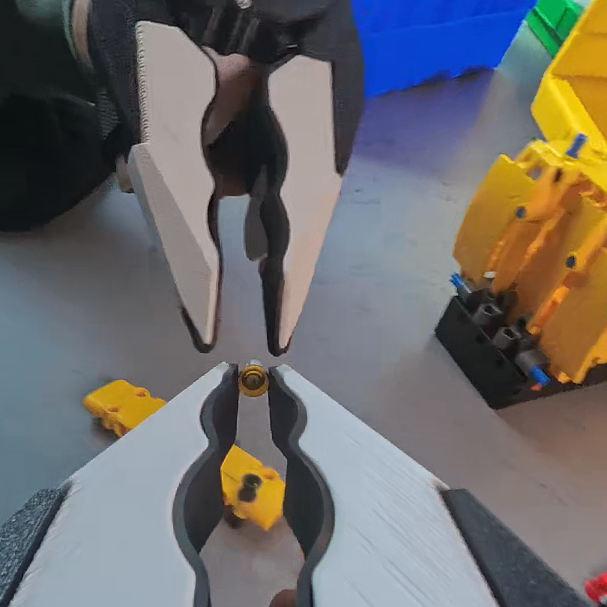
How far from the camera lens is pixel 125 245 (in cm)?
32.3

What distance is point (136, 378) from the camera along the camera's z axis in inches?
10.04

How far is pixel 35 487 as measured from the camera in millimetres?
205

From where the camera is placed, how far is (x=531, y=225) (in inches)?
10.84

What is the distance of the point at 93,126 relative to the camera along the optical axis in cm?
37.1

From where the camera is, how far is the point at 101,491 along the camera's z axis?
8.8cm

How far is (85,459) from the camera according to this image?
0.219m

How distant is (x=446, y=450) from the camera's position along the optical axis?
0.264m
